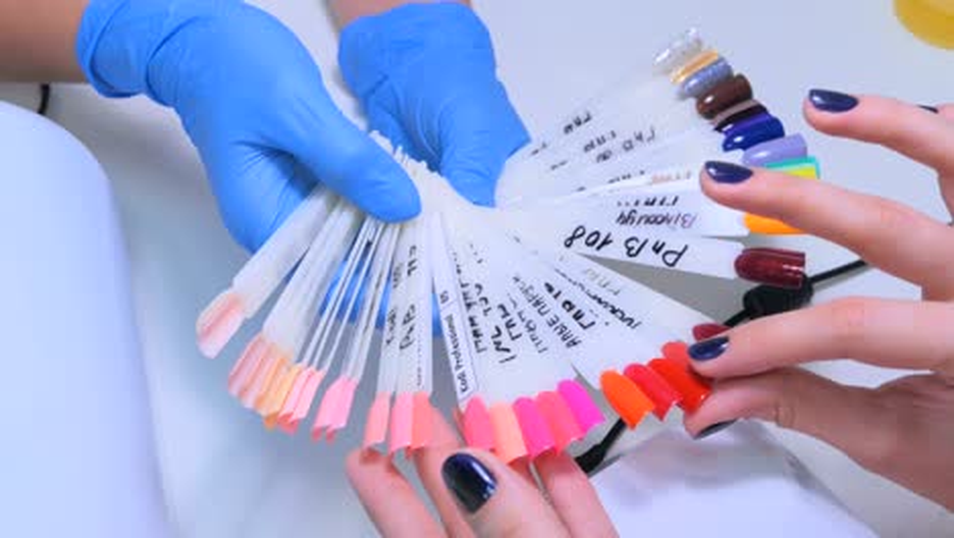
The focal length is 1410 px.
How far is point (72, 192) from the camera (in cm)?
49.3
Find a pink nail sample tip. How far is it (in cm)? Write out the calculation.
Pixel: (219, 323)
Opposite edges: (202, 353), (235, 294)
Size in pixels = sqrt((235 - 202)^2 + (353 - 294)^2) = 68 px
Actual size ≈ 2.2 cm
Depth = focal length * actual size / size in pixels = 1410 * 2.2 / 68 = 45.6 cm
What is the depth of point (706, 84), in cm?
53.2
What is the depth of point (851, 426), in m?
0.462
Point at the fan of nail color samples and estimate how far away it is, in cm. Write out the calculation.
Pixel: (516, 276)
Opposite edges: (235, 392), (804, 153)
Size in pixels = sqrt((804 - 235)^2 + (392 - 153)^2) = 617 px
Actual size ≈ 21.6 cm
Depth = focal length * actual size / size in pixels = 1410 * 21.6 / 617 = 49.4 cm
